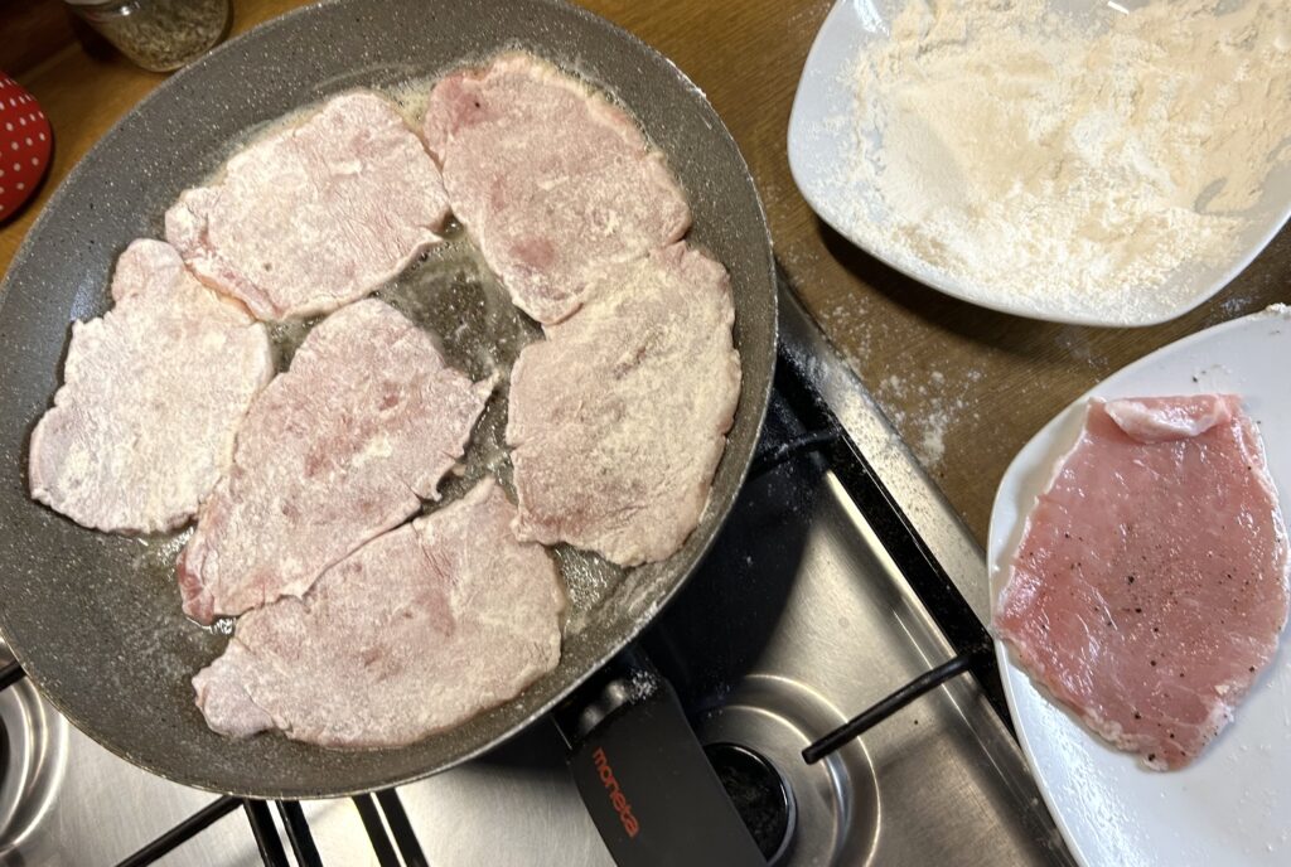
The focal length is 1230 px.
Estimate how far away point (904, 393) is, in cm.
46.3
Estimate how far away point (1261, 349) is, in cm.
43.3
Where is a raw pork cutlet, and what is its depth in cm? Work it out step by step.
Location: (396, 635)
Edges: (206, 715), (554, 567)
Apparent span = √((554 − 206)² + (715 − 567)²) = 378 px
Physical span ≈ 14.0 cm
Depth = focal length × physical span / apparent span = 1230 × 14.0 / 378 = 45.6 cm
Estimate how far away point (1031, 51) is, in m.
0.478
